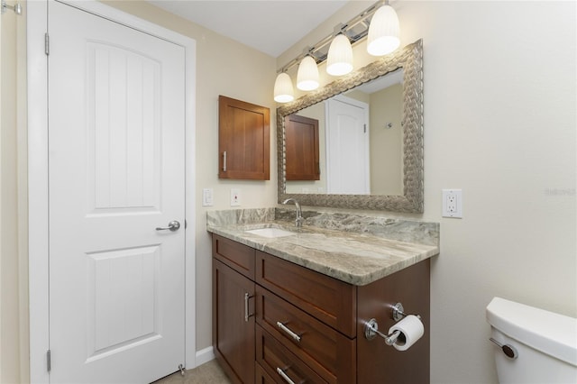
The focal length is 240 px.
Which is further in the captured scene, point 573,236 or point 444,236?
point 444,236

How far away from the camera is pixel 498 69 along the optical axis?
928 millimetres

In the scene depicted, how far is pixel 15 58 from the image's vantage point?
1.14m

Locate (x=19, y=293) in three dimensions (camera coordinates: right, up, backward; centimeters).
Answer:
(-126, -48, -115)

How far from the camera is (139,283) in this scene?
1.43 m

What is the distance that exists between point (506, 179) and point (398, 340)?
705 millimetres

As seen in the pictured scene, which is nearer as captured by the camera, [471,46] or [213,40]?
[471,46]

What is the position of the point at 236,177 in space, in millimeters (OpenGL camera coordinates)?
(-373, 107, -1758)

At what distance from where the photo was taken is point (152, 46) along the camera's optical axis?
4.83ft

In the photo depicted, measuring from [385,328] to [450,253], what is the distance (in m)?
0.47

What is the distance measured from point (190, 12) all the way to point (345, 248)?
5.59 feet

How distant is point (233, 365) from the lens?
1.40m

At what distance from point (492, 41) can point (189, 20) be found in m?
1.68

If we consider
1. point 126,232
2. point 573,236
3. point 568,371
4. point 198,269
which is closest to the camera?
point 568,371

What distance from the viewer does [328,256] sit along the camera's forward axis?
0.92 meters

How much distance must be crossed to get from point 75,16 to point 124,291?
1481 mm

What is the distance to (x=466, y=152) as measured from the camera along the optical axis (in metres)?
1.02

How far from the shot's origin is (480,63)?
0.98 meters

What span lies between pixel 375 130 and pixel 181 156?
119cm

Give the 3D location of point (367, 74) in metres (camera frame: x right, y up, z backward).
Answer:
(0.43, 0.65, -1.34)

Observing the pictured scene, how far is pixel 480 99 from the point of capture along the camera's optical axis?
97cm

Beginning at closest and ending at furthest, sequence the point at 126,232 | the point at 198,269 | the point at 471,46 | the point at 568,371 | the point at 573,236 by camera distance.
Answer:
1. the point at 568,371
2. the point at 573,236
3. the point at 471,46
4. the point at 126,232
5. the point at 198,269

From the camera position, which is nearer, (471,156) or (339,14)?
(471,156)
